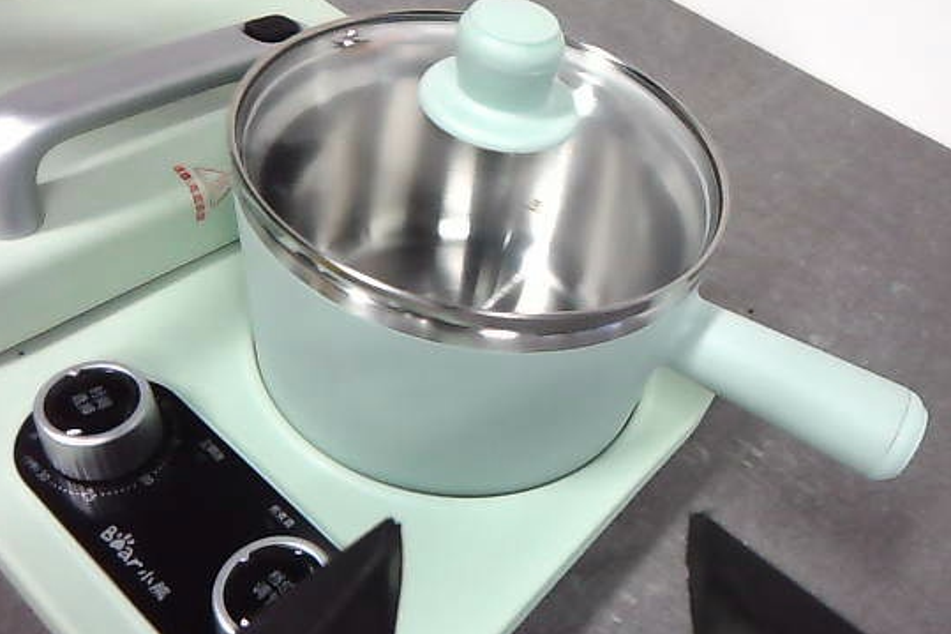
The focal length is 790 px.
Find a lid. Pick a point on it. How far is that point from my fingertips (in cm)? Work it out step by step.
Where the fingertips would meet: at (549, 543), depth ≈ 12.3 cm
Lid: at (381, 161), depth ≈ 26.2 cm
Ahead = object depth - fingertip depth = 26.2 - 12.3 = 13.9 cm
Right of the fingertips ≈ -5.4 cm
Down from the fingertips ≈ -9.2 cm
Distance = √(ahead² + right² + down²) = √(13.9² + (-5.4)² + (-9.2)²) = 17.5 cm
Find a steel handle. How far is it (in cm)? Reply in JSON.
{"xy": [41, 115], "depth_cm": 24.9}
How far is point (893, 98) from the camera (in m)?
0.636
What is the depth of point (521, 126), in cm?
23.8
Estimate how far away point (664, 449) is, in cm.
30.6
